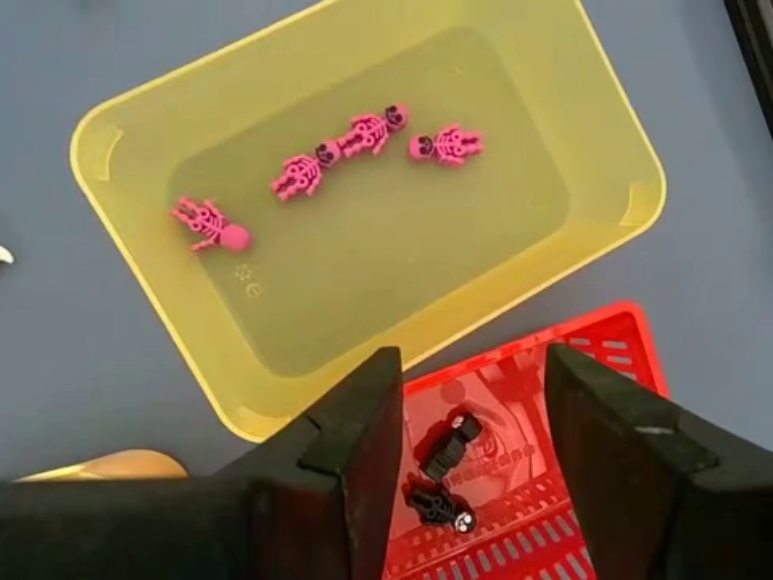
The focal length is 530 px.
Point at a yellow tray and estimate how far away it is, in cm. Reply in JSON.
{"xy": [615, 169], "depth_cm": 22.2}
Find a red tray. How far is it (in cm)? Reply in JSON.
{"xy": [517, 432], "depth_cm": 25.9}
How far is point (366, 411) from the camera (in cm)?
7.5
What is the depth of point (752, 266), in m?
0.279
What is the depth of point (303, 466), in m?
0.060
